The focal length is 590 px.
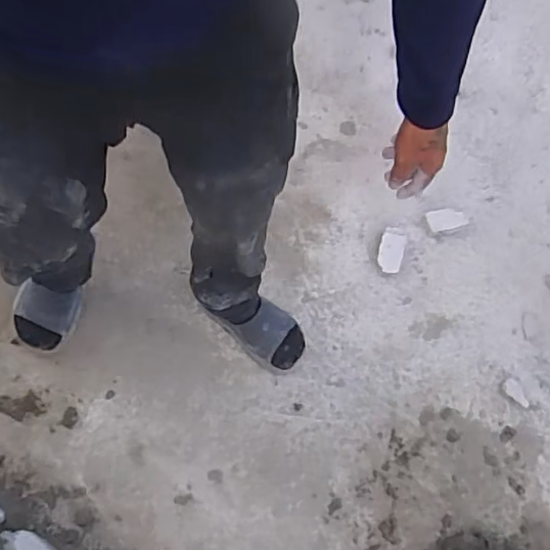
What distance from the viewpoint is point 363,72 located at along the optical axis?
138.6 centimetres

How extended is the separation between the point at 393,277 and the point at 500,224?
0.266 meters

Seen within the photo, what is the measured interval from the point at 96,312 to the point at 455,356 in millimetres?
715

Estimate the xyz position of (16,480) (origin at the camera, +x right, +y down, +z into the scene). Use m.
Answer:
(-0.451, 0.364, 1.054)

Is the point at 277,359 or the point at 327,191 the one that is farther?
the point at 327,191

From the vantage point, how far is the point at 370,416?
110.6 centimetres

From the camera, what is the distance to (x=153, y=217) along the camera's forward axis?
1.262 m

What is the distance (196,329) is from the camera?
118.4cm

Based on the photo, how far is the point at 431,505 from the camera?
1035mm

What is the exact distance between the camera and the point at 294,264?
1227 millimetres

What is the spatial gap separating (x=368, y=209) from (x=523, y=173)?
1.171 ft

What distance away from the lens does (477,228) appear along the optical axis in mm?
1229

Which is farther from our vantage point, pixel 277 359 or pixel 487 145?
pixel 487 145

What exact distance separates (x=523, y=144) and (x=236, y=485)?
3.148 ft

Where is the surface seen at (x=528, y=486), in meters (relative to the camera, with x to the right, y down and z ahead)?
(0.477, 0.398, 1.048)

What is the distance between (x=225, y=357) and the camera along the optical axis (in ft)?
3.810

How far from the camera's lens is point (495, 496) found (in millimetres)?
1040

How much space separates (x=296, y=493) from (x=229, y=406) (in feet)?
0.675

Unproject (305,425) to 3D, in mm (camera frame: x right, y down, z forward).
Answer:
(58, 287, 1100)

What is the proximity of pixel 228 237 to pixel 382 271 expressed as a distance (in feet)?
1.701

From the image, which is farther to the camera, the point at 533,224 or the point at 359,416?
the point at 533,224
